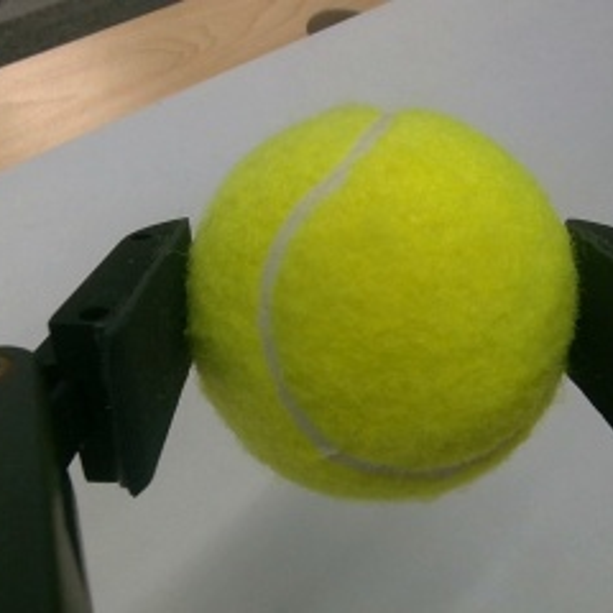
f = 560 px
**Would the tennis ball go between two walls 3.2 cm apart?**
no

